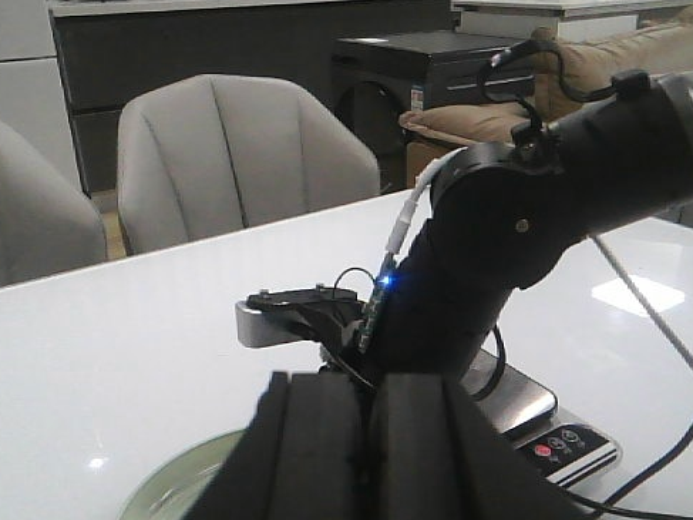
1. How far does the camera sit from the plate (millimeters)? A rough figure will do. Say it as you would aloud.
four hundred eighty-one millimetres
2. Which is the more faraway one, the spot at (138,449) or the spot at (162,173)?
the spot at (162,173)
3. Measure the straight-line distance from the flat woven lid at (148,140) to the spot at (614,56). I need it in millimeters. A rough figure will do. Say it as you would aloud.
no flat woven lid in this image
